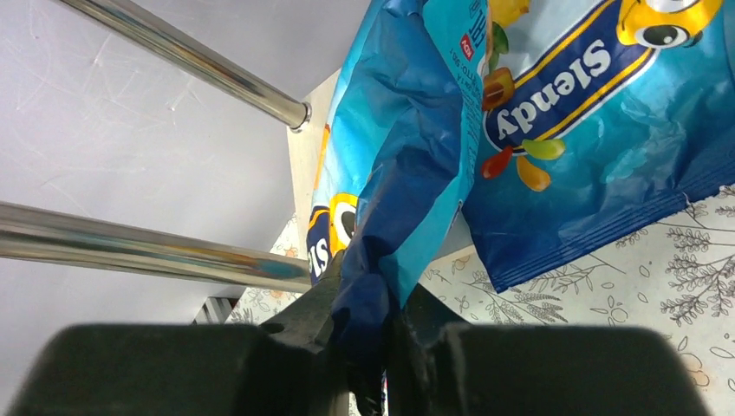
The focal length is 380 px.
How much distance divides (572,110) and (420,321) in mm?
150

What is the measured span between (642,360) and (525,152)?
0.584 feet

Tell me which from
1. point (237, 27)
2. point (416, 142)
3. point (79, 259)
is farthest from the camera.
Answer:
point (237, 27)

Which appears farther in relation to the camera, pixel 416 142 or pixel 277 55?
pixel 277 55

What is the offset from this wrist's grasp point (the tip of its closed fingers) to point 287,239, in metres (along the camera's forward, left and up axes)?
(0.279, 0.095, -0.013)

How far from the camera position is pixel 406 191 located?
99 mm

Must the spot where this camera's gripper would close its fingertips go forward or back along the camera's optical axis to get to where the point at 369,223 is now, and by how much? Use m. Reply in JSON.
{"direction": "back", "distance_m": 0.053}

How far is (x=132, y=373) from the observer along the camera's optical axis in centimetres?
3.1

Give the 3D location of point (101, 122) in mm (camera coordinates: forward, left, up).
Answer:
(321, 233, 78)

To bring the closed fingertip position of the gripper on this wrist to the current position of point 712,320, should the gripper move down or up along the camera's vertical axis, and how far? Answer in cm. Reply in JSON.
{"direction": "down", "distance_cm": 3.8}

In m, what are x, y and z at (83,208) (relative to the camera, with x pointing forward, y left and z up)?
(0.352, 0.273, 0.004)

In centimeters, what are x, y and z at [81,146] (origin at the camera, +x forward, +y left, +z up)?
(32.2, 25.1, 5.8)

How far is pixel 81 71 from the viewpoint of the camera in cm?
29.4

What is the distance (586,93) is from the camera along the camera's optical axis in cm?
17.1

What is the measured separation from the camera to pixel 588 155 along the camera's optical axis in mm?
173

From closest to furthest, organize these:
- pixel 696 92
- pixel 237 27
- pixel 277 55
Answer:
pixel 696 92 → pixel 237 27 → pixel 277 55

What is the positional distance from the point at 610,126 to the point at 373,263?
5.39 inches

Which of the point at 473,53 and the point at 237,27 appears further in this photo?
the point at 237,27

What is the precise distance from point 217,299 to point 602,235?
467mm

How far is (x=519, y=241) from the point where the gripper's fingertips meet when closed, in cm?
9.1

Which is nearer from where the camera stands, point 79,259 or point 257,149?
point 79,259

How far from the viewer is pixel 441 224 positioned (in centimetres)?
10.4

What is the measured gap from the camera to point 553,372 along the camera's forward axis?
0.031m

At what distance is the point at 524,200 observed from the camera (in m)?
0.193

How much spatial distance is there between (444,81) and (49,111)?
0.337 meters

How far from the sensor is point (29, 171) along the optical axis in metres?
0.311

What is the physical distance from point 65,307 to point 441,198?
0.468m
